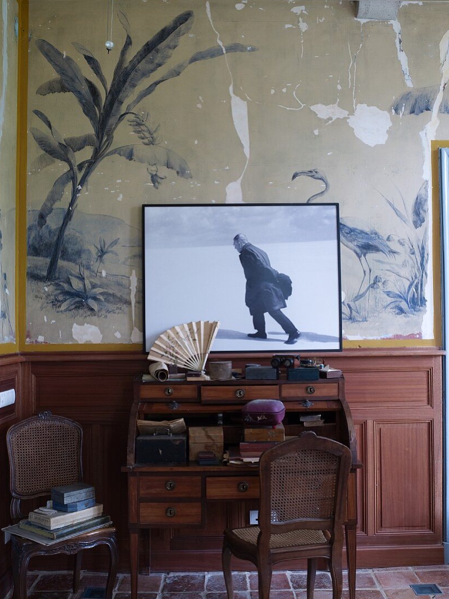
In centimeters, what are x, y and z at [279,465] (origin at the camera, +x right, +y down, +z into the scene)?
(25, 76, 255)

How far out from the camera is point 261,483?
252 cm

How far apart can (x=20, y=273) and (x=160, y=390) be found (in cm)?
126

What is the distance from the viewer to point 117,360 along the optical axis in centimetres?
367

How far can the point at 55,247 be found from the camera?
146 inches

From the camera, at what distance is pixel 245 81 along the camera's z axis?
12.4 feet

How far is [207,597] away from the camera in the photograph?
10.7ft

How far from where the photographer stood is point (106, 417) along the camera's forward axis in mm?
3700

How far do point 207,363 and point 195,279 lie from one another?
57 centimetres

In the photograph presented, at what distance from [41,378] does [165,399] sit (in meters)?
0.94

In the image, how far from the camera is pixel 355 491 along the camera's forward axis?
10.2ft

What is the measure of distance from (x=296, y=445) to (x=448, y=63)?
2900 millimetres

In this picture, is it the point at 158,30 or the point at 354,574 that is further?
the point at 158,30

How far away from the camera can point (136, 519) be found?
3.10 metres

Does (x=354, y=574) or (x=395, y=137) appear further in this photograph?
(x=395, y=137)

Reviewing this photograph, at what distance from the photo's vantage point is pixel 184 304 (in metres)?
3.69

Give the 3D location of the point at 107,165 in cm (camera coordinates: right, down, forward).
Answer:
(-78, -90, 372)

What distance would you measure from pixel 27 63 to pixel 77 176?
82cm

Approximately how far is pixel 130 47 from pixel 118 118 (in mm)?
487

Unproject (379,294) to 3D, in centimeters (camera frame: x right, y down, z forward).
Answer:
(105, -4, 377)
